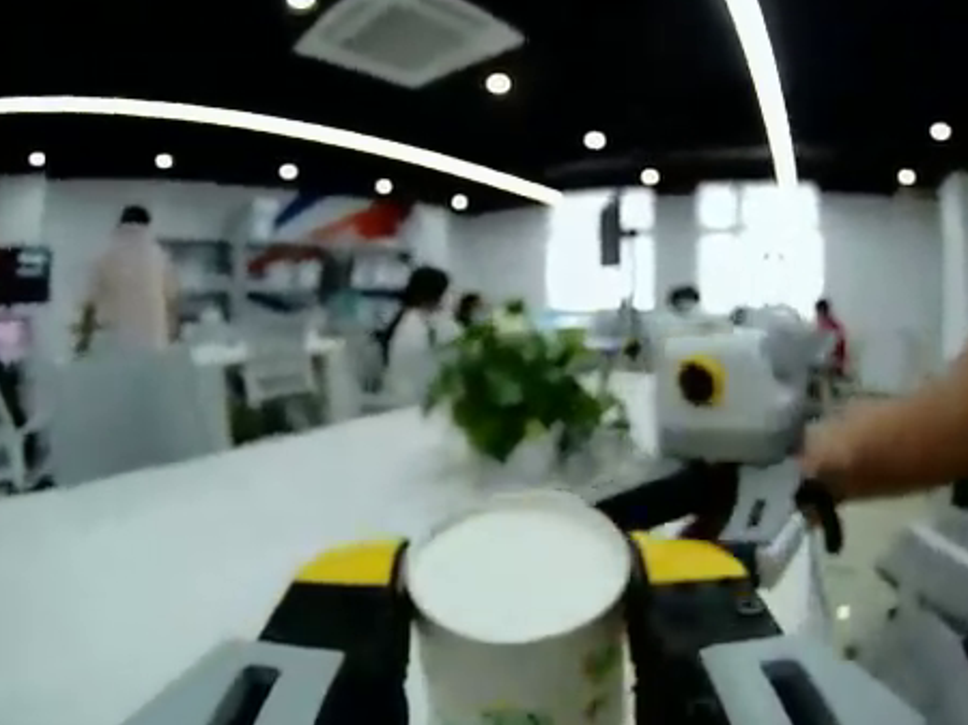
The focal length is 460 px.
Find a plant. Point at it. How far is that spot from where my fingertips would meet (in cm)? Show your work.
Where the fingertips would meet: pixel (497, 523), depth ≈ 12.4 cm
Plant: pixel (513, 381), depth ≈ 81.1 cm
Forward = object depth − fingertip depth = 81.1 − 12.4 = 68.7 cm
Right of the fingertips ≈ 1.5 cm
Down from the fingertips ≈ 1.2 cm
Distance = √(forward² + right² + down²) = √(68.7² + 1.5² + 1.2²) = 68.7 cm
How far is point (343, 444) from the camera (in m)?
1.097
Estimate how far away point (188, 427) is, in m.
0.911
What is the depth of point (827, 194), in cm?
431.9
